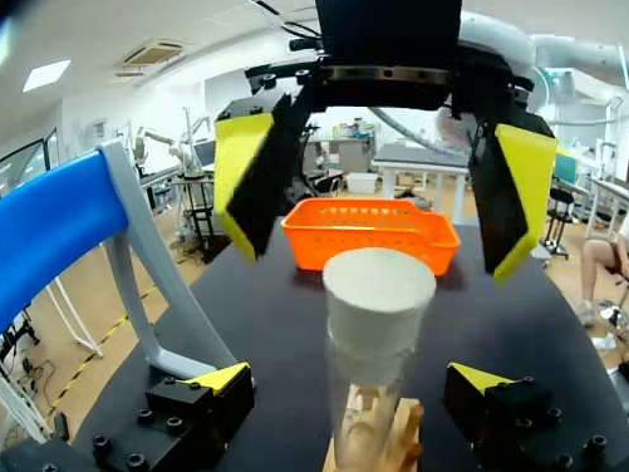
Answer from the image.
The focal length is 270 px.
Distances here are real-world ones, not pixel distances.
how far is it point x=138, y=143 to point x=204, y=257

Somewhere around 137.1 centimeters.

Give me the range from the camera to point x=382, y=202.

Point x=382, y=202 sits about 51.5 centimeters away.

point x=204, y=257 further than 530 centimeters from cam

nope

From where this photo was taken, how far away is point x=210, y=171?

193.8 centimeters from the camera.

